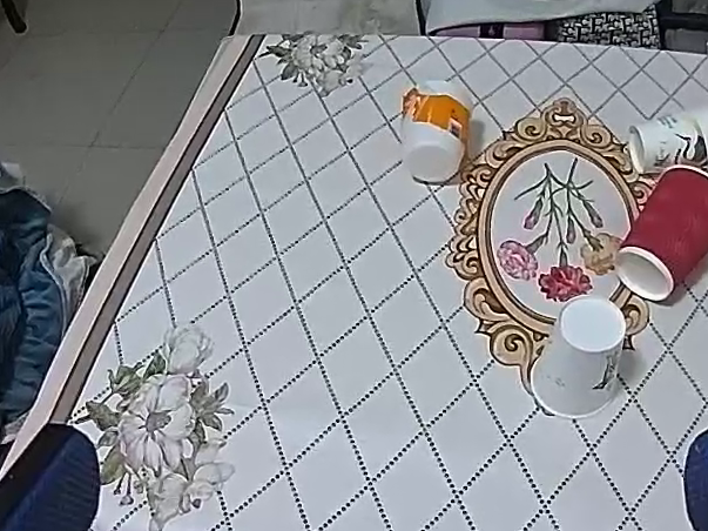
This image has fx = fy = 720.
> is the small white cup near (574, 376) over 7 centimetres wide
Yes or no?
No.
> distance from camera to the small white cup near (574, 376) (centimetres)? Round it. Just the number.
53
